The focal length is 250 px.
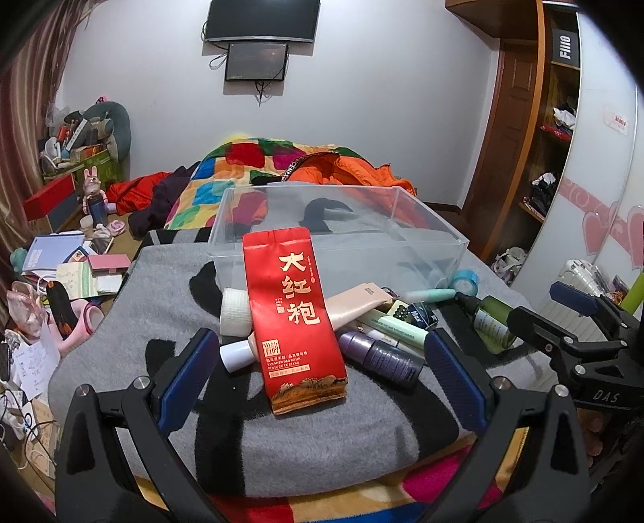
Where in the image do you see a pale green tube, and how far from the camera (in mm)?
(397, 324), 200 mm

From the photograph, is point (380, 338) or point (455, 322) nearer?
point (380, 338)

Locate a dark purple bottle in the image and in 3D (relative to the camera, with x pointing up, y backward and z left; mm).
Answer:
[382, 355], at (-71, -172, -45)

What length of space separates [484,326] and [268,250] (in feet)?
0.745

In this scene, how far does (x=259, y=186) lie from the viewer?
1.021 feet

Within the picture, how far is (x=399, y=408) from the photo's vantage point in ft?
0.505

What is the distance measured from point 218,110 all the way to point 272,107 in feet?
1.260

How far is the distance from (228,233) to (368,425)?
24.2 centimetres

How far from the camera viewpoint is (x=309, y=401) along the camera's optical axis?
0.488ft

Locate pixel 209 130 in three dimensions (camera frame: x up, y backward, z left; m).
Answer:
(0.926, -1.451, 0.804)

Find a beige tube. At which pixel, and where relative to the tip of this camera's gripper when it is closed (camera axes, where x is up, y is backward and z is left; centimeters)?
(354, 302), offset (0.0, -6.9, -2.6)

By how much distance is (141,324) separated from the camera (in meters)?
0.189

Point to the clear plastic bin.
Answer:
[426,225]

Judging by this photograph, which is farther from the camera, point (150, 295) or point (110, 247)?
point (110, 247)

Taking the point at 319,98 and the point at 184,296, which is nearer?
the point at 184,296

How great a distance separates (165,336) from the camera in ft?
0.603

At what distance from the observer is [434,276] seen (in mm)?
264

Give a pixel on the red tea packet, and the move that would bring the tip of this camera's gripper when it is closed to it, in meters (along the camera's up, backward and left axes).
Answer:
(296, 317), offset (-0.005, -0.039, 0.018)

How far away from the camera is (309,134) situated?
5.466 feet

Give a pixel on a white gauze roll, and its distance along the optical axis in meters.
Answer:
(234, 311), 0.176 meters

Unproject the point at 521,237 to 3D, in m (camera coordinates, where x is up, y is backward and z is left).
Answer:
(0.154, -1.291, -1.364)

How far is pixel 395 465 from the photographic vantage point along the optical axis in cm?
11.7

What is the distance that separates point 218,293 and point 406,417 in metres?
0.209
